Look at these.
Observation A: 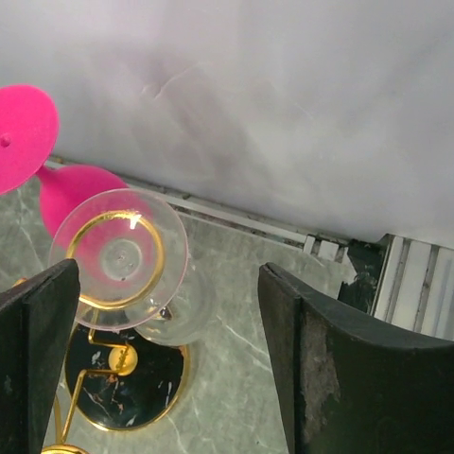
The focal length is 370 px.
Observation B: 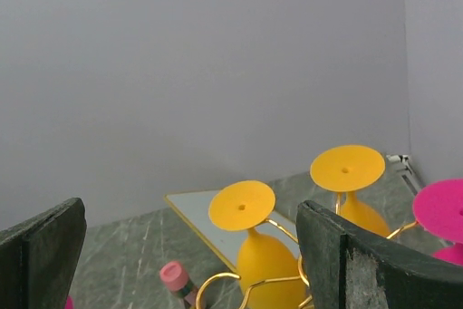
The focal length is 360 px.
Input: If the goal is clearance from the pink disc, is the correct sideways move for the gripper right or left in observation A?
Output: Right
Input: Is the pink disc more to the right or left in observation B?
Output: Right
